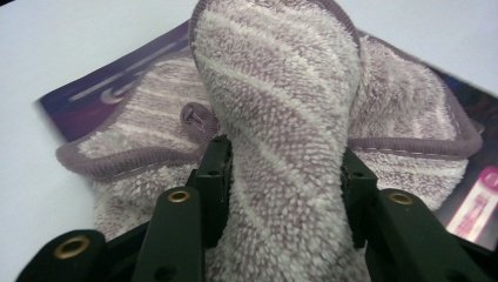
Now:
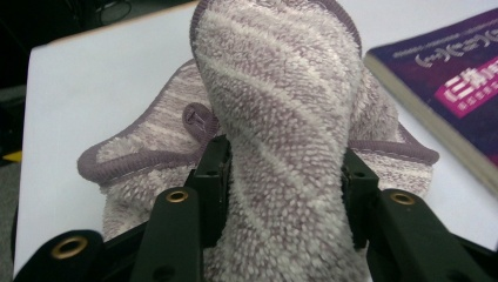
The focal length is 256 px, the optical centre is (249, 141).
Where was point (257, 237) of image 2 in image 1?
moved
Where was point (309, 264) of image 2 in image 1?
moved
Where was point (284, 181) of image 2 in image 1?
moved
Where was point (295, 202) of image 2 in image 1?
moved
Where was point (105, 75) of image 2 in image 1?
out of view
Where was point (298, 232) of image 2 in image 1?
moved
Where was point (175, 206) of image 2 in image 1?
on the gripper
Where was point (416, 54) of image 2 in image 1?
[105, 90]
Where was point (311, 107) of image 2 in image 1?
moved
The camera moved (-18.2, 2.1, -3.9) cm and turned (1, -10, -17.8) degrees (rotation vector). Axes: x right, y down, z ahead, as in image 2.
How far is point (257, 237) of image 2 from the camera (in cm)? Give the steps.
In image 1: it moved, so can't triangulate
Estimated depth ≈ 6.6 cm
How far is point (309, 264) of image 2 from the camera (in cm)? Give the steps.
In image 1: it moved, so can't triangulate
Estimated depth ≈ 6.2 cm
